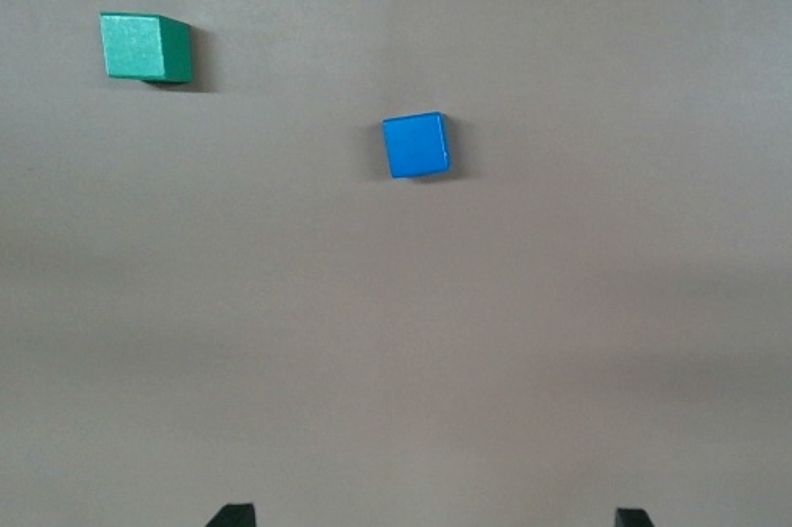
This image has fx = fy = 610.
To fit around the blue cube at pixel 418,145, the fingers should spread five centimetres.
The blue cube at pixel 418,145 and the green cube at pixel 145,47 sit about twenty-three centimetres from each other.
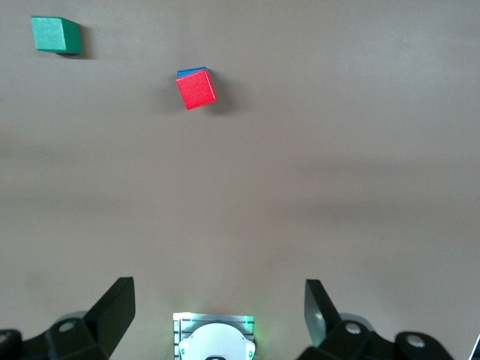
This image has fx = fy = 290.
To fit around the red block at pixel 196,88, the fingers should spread five centimetres.
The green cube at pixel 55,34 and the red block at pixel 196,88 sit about twenty-four centimetres from each other.
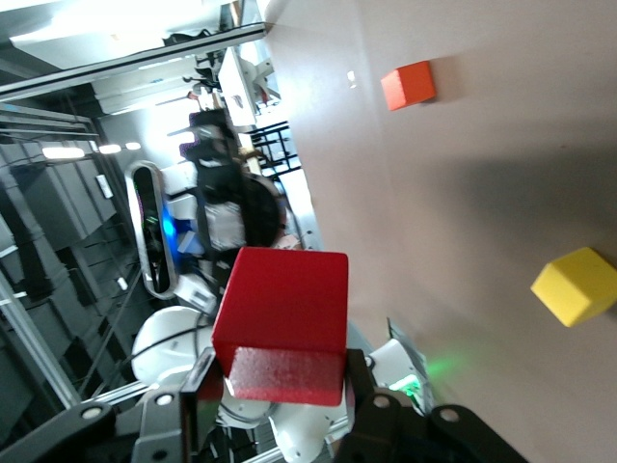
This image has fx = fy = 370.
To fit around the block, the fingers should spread five centimetres.
